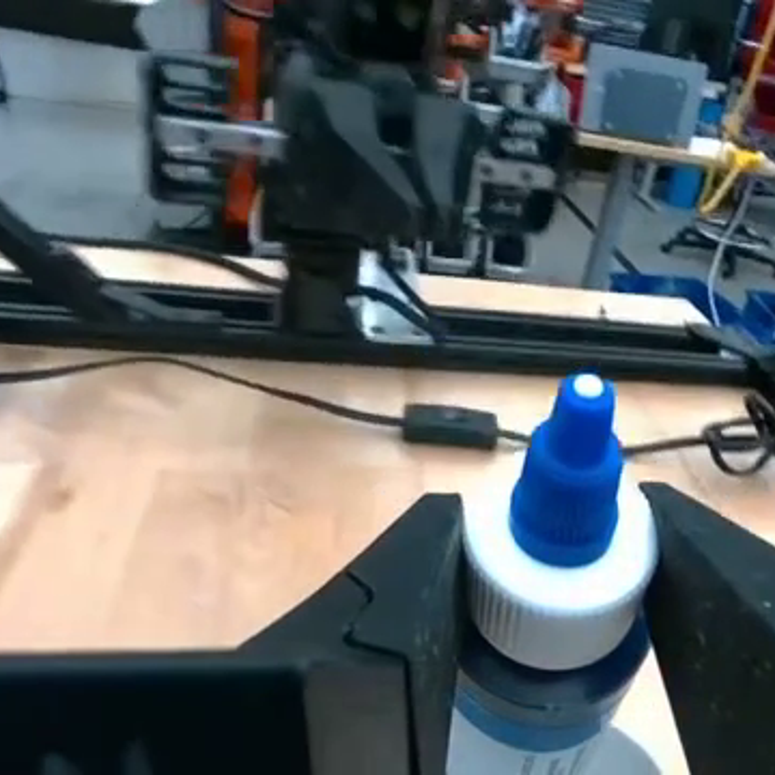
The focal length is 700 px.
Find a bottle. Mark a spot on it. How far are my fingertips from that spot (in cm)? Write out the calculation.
Where the fingertips would meet: at (552, 510), depth ≈ 10.9 cm
Bottle: at (558, 534), depth ≈ 8.8 cm
Ahead = object depth − fingertip depth = 8.8 − 10.9 = -2.1 cm
Right of the fingertips ≈ -0.1 cm
Down from the fingertips ≈ -0.1 cm
Distance = √(ahead² + right² + down²) = √((-2.1)² + (-0.1)² + (-0.1)²) = 2.1 cm
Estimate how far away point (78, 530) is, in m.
0.329
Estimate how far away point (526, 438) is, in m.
0.454
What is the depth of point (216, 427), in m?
0.415
